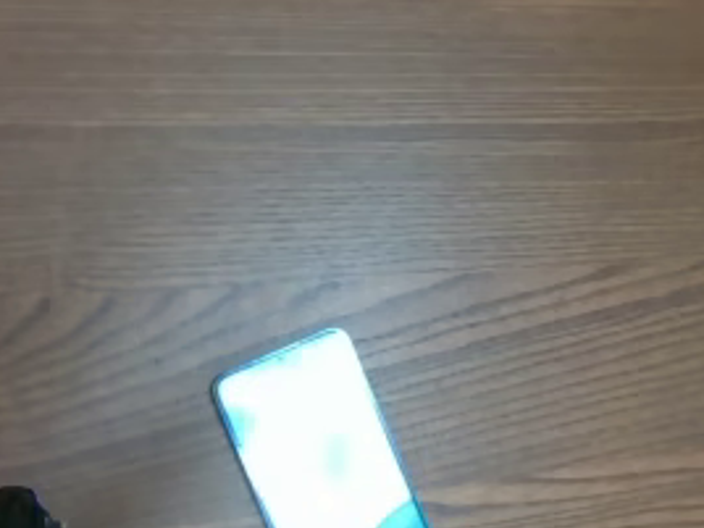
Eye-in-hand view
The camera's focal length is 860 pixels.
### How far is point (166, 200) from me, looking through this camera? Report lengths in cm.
Around 47.5 centimetres.

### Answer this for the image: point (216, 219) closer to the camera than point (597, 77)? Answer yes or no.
yes

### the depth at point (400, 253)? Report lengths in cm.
Around 49.8 centimetres.

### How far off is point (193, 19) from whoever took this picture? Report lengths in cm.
I'd estimate 49.6 centimetres.

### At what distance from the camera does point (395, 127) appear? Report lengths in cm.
Somewhere near 51.2 centimetres.

